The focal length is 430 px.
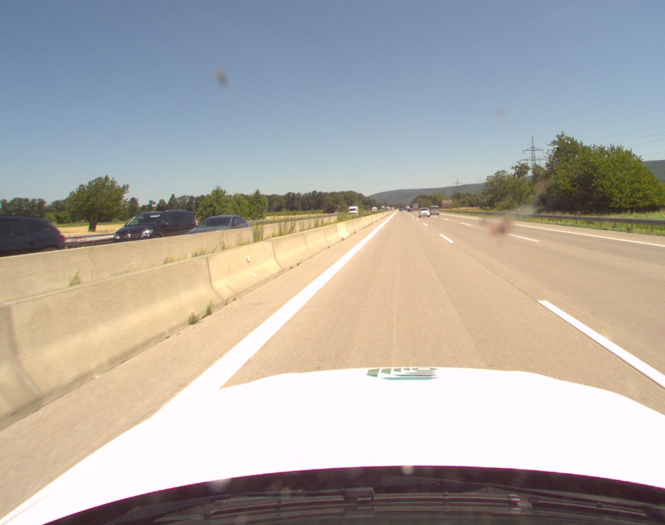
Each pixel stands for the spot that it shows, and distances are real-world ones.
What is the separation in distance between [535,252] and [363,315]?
940 centimetres

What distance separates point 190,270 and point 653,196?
5980 centimetres

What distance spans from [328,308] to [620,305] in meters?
4.37

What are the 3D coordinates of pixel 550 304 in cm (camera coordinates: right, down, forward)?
(337, 65, 635)

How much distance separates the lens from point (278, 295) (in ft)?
26.5

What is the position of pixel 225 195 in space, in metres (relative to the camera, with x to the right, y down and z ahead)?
(-15.10, -9.87, 65.11)

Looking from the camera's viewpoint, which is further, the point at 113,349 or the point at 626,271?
the point at 626,271

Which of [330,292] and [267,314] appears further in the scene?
[330,292]

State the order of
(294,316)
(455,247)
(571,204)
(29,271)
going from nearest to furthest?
(294,316), (29,271), (455,247), (571,204)

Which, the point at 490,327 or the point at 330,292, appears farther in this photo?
the point at 330,292

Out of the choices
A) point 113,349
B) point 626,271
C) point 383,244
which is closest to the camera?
point 113,349

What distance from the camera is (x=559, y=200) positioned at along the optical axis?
5219 cm

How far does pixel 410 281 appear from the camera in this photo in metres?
8.85

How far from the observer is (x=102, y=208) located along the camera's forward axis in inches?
2564

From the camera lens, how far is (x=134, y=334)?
5.24 m

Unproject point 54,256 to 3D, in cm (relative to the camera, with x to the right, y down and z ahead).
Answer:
(-417, -15, 738)

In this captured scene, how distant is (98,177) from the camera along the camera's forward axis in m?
65.7

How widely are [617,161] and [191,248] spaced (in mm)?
53895

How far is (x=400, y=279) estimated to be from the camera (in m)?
9.17

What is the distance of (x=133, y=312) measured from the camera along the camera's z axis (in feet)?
17.7

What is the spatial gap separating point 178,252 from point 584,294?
29.0ft

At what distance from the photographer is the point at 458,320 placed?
5704mm

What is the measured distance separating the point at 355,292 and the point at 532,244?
11237 millimetres
